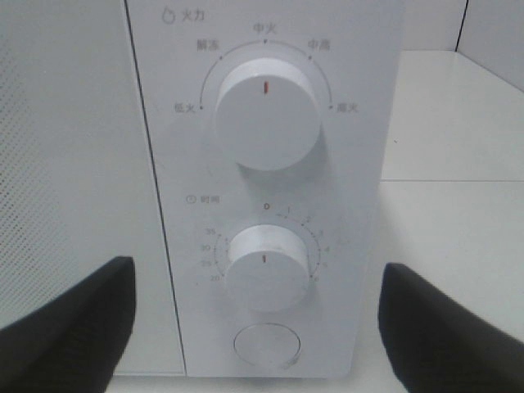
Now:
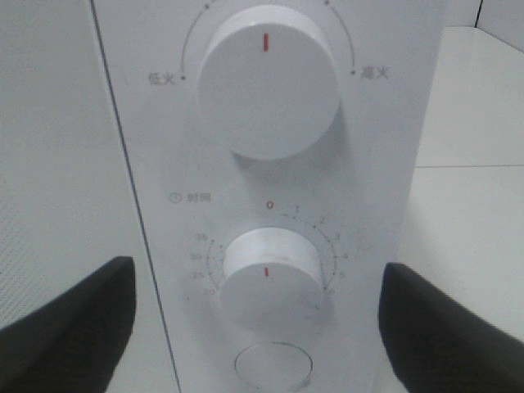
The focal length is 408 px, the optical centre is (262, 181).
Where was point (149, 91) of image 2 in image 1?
[175, 117]
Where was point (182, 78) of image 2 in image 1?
[201, 108]
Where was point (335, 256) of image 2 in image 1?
[318, 249]
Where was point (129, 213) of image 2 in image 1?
[153, 212]
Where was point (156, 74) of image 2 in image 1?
[181, 105]
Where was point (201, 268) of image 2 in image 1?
[209, 258]
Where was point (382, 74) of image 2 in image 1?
[353, 108]
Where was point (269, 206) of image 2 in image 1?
[266, 207]
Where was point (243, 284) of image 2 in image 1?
[244, 269]
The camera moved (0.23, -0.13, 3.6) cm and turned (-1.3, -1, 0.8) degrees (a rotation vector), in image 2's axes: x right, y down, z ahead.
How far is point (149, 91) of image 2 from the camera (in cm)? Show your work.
Match in image 1: (175, 117)
Lens distortion: small
Without the rotation = (175, 117) rotated by (1.3, 1, -0.8) degrees = (181, 109)
Parallax in x = 181 - 149 = 32 px
Pixels from centre = 181 - 262 = -81 px
Depth = (focal length * move right - pixels from centre * move ahead) / parallax = (408 * 0.23 - (-81) * 3.6) / 32 = (93.84 - (-291.6)) / 32 = 385.44 / 32 = 12.0 cm
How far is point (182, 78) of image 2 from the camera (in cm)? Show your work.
Match in image 1: (201, 108)
Lens distortion: small
Without the rotation = (201, 108) rotated by (1.3, 1, -0.8) degrees = (207, 99)
Parallax in x = 207 - 182 = 25 px
Pixels from centre = 207 - 262 = -55 px
Depth = (focal length * move right - pixels from centre * move ahead) / parallax = (408 * 0.23 - (-55) * 3.6) / 25 = (93.84 - (-198)) / 25 = 291.84 / 25 = 11.7 cm
